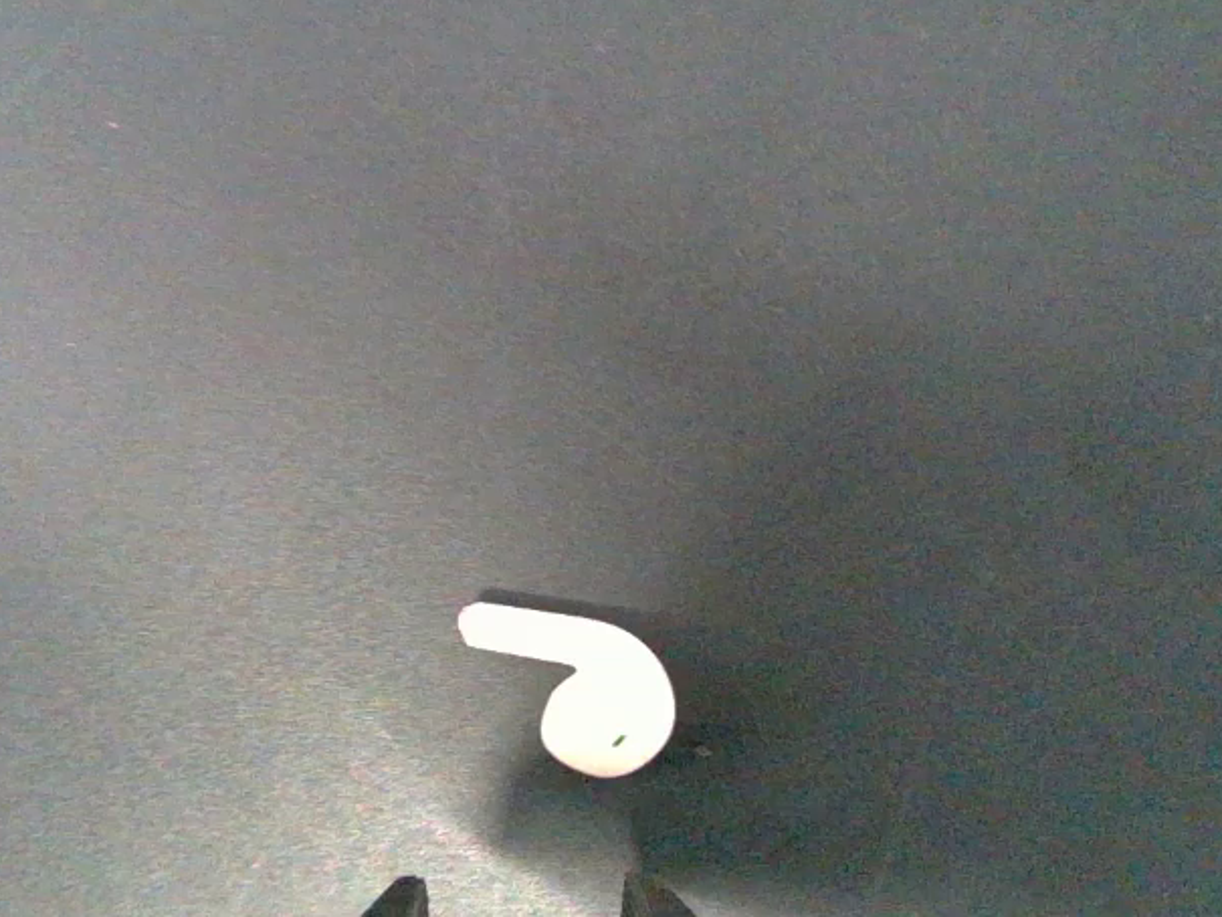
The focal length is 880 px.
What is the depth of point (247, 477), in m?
0.14
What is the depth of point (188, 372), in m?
0.14
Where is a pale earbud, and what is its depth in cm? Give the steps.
Location: (608, 716)
Edges: (529, 608), (647, 761)
Apparent span = √((647 - 529)² + (761 - 608)²) = 193 px
Actual span ≈ 2.6 cm
Depth = focal length · actual span / apparent span = 880 · 2.6 / 193 = 11.9 cm
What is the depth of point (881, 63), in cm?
11.6
